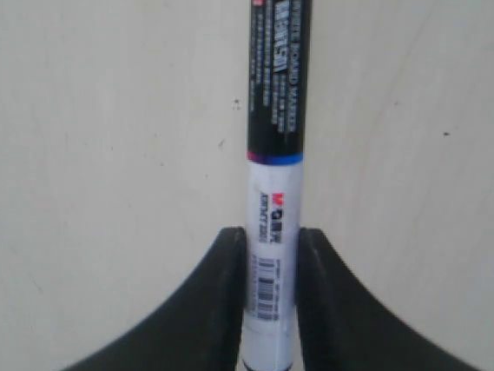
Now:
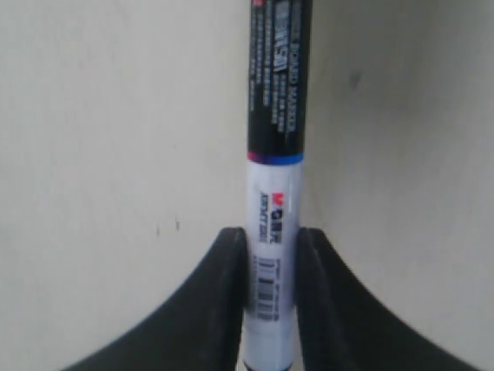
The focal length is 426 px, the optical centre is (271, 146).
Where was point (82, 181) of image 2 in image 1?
out of view
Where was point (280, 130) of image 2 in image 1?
moved
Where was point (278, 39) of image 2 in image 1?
moved
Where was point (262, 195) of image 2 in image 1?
moved
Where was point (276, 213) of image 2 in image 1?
moved
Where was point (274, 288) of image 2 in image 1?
moved
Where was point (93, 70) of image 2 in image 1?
out of view
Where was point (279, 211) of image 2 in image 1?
moved
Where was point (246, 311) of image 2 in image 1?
moved
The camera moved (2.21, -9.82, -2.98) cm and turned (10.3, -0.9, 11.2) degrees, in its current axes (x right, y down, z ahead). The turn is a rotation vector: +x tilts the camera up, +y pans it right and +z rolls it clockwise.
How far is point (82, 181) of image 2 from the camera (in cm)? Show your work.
Same point in image 1: out of view, so can't triangulate
Depth ≈ 16.2 cm
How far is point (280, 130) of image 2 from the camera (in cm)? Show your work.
Same point in image 1: it moved, so can't triangulate
Depth ≈ 9.7 cm
